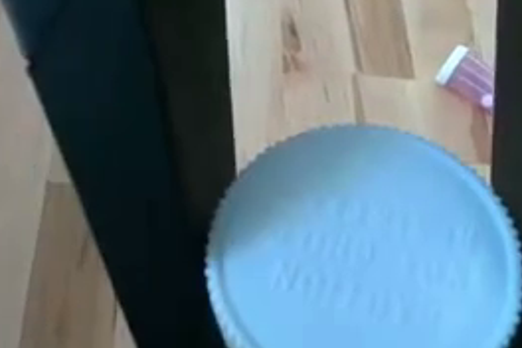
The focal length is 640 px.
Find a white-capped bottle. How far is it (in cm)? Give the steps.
Location: (364, 301)
Endpoints: (225, 346), (513, 225)
Apparent size = sqrt((513 - 225)**2 + (346 - 225)**2) = 312 px
True size ~ 3.1 cm
Distance = focal length * true size / apparent size = 640 * 3.1 / 312 = 6.4 cm
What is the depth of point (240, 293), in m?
0.062
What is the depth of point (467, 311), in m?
0.060
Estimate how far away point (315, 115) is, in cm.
39.0
